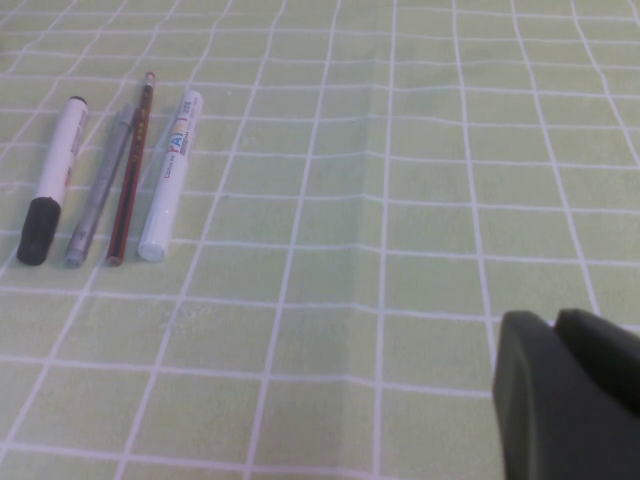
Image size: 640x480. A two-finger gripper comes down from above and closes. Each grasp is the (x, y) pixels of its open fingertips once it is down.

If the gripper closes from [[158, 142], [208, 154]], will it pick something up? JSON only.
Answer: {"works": true}

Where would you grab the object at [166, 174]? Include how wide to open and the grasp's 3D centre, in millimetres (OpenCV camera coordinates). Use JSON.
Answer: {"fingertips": [[147, 170], [209, 169]], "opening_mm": 36, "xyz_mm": [-79, -45, 356]}

